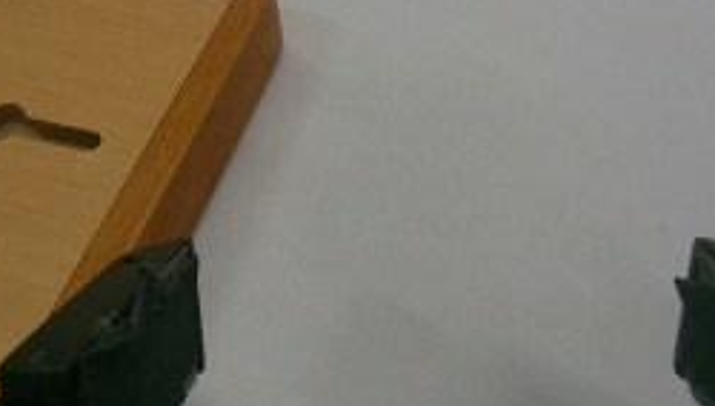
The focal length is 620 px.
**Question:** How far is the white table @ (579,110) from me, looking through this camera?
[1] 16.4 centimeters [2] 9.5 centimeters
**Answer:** 1

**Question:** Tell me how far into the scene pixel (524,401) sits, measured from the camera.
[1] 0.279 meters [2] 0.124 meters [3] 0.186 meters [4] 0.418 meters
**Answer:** 2

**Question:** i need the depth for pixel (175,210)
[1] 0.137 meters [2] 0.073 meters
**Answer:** 1

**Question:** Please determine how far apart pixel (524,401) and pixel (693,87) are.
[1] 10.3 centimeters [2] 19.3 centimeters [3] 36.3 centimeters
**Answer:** 1

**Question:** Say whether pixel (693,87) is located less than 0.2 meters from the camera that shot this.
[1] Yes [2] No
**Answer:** 1

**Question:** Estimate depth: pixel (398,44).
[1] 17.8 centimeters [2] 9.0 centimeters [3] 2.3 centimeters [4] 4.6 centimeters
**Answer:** 1

